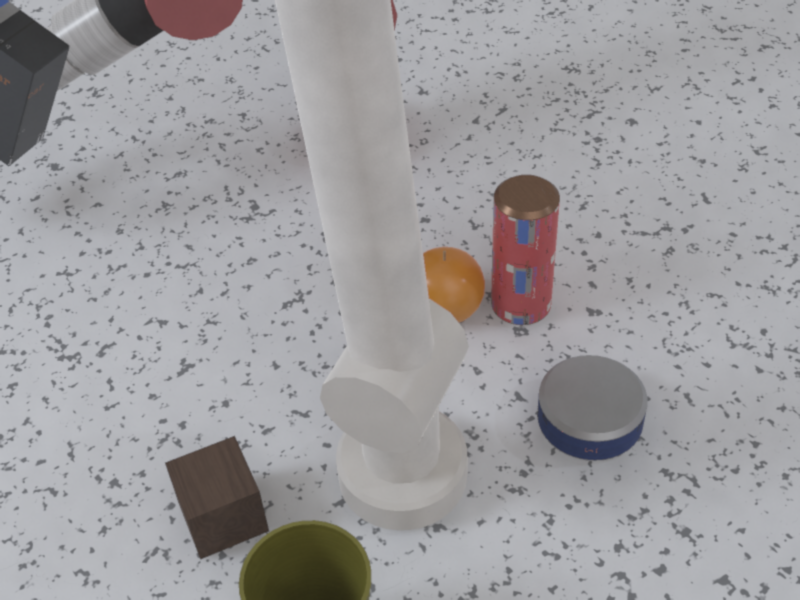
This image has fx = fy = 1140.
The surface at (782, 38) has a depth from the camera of 1260 mm.
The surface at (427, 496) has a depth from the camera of 837 mm.
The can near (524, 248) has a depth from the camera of 917 mm.
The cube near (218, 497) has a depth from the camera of 820 mm.
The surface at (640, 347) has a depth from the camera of 969 mm.
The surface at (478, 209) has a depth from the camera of 1094 mm.
